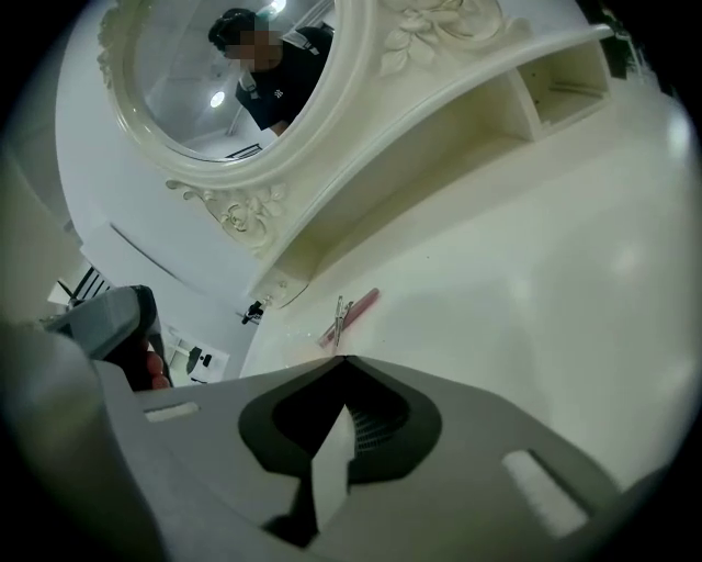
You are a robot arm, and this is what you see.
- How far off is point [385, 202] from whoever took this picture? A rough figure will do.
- Around 25 centimeters
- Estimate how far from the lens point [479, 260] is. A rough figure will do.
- Around 10 centimeters
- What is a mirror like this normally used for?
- Looking at one's reflection
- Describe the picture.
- A fisheye view from a gripper shows a cream vanity table with an ornate mirror reflecting a person in a dark shirt, and a slim pink item and a small metal item on the tabletop.
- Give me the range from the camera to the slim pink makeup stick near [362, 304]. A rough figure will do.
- Around 16 centimeters
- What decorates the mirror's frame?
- The cream frame has raised, carved flowers and leaves.
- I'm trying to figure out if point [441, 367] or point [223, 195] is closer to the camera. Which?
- Point [441, 367]
